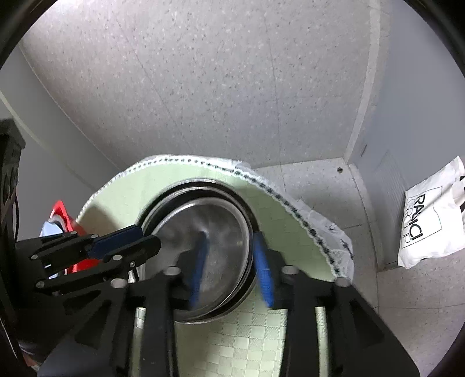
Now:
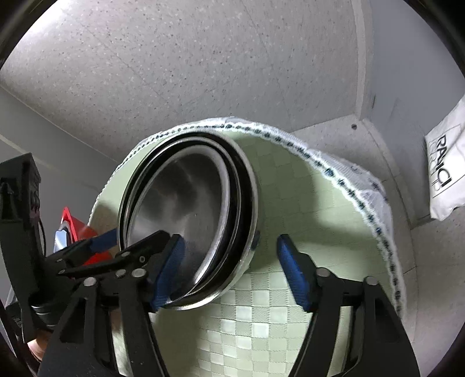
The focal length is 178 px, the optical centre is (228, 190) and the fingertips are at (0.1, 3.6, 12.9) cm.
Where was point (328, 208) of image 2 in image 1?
[307, 259]
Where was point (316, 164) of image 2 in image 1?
[304, 224]
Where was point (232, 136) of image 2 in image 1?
[240, 184]
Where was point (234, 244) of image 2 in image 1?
[243, 284]
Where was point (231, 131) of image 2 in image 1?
[239, 178]
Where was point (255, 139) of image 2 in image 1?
[259, 192]
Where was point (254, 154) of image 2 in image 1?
[256, 205]
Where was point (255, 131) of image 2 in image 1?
[260, 184]
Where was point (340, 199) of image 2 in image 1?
[317, 254]
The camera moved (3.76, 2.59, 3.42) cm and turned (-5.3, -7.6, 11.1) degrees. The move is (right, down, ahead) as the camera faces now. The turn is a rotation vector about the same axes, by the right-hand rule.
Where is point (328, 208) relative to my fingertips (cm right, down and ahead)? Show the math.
Match in image 1: (307, 259)
Lens distortion: too large to triangulate
Depth by eye: about 13.5 cm
Right of the camera: about 8.5 cm
Down from the camera: about 1.5 cm
From the fingertips = (right, down, depth) - fingertips = (8.5, 1.5, 13.5) - (0.1, 3.6, 12.9) = (8.4, -2.1, 0.6) cm
Between the fingers? no
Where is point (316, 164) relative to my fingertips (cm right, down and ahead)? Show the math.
Match in image 1: (304, 224)
Lens distortion: too large to triangulate
Depth by eye: about 15.0 cm
Right of the camera: about 8.1 cm
Down from the camera: about -2.5 cm
From the fingertips = (right, down, depth) - fingertips = (8.1, -2.5, 15.0) - (0.1, 3.6, 12.9) = (8.0, -6.1, 2.1) cm
Between the fingers? no
